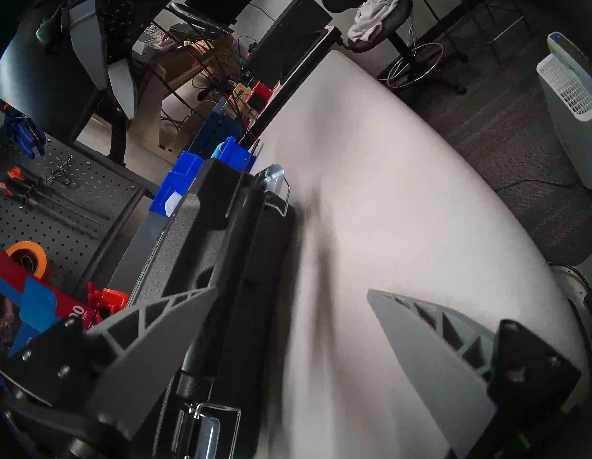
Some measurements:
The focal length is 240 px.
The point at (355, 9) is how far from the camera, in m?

about 1.513 m

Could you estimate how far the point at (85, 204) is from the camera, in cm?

about 52.0 cm

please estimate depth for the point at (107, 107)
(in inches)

about 20.3 in

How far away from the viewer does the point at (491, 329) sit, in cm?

about 8.7 cm

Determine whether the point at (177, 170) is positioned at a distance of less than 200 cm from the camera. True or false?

true

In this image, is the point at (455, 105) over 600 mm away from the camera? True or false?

true

